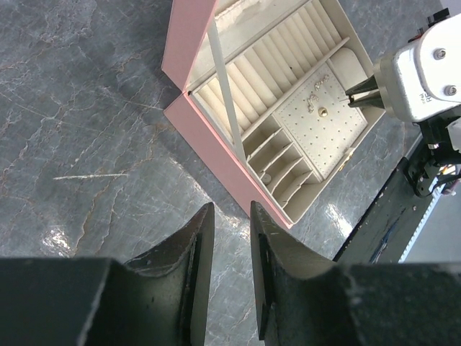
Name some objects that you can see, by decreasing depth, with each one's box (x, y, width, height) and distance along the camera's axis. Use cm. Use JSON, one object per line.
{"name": "gold stud earring", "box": [318, 107, 10, 10], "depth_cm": 32.1}
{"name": "silver earring", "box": [308, 93, 11, 20], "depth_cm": 31.6}
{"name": "pink jewelry box", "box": [162, 0, 221, 229], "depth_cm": 29.5}

